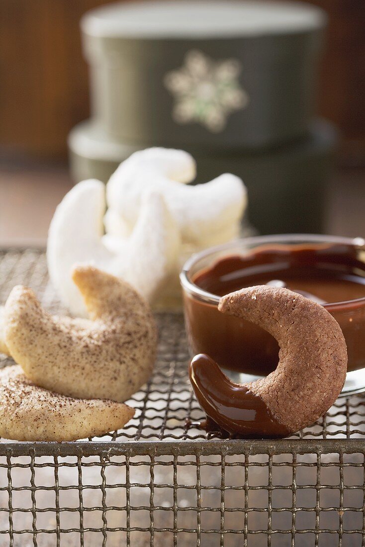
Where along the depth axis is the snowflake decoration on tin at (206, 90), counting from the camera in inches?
28
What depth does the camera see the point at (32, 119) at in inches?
39
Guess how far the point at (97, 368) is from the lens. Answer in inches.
10
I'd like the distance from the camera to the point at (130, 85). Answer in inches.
28
